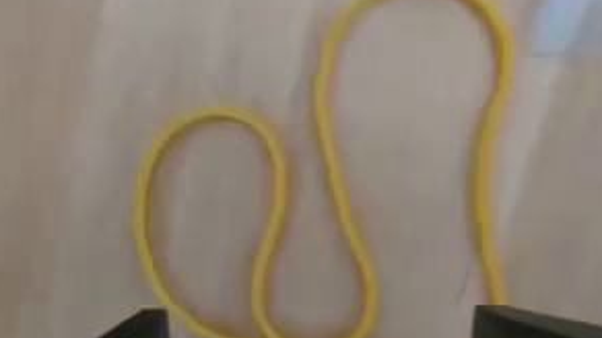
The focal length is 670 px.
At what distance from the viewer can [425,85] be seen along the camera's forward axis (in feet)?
0.443

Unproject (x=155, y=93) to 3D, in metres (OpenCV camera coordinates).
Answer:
(-0.027, -0.014, 0.125)

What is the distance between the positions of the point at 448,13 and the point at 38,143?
0.082 metres

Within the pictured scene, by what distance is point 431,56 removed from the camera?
0.135 metres

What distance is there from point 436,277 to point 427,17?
52mm

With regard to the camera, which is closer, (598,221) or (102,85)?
(102,85)

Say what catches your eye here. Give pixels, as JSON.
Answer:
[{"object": "single yellow rubber band", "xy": [337, 200]}]

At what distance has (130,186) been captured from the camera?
12.4 centimetres

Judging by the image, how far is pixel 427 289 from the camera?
0.450 feet

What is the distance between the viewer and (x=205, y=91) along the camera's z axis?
0.126 m

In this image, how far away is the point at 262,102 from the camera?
0.422 ft

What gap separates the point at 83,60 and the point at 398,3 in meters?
0.061

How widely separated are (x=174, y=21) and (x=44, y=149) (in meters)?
0.034

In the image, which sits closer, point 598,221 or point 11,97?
point 11,97

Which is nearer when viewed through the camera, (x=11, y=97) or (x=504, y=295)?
(x=11, y=97)

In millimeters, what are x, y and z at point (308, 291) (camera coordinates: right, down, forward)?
(1, 24, 132)

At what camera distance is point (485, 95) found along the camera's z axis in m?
0.138

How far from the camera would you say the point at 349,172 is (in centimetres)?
13.3
